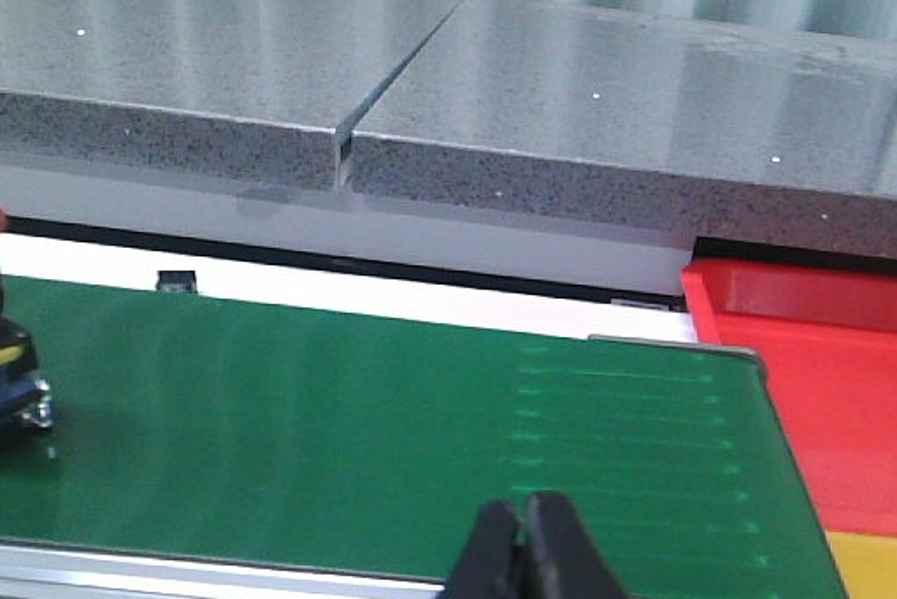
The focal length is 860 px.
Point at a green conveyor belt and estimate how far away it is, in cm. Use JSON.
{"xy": [229, 429], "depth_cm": 29.6}
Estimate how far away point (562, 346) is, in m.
0.366
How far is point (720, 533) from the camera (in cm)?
27.5
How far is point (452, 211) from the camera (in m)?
0.540
